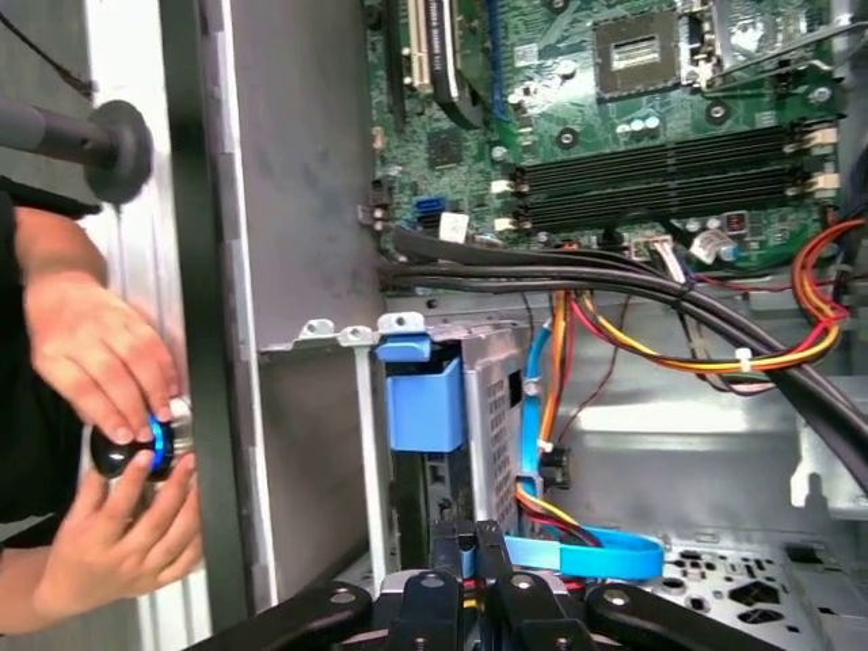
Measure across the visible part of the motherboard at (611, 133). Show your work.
True span: about 24.2 cm
Edges: (372, 131), (837, 136)
Span in pixels = sqrt((837 - 372)^2 + (136 - 131)^2) = 465 px
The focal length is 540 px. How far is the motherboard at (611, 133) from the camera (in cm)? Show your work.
Distance = focal length * true span / span in pixels = 540 * 24.2 / 465 = 28.1 cm
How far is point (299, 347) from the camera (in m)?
0.208
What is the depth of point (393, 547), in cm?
20.0
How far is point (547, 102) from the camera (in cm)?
29.9
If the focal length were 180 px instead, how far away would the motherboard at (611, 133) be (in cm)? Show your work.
Distance = focal length * true span / span in pixels = 180 * 24.2 / 465 = 9.4 cm
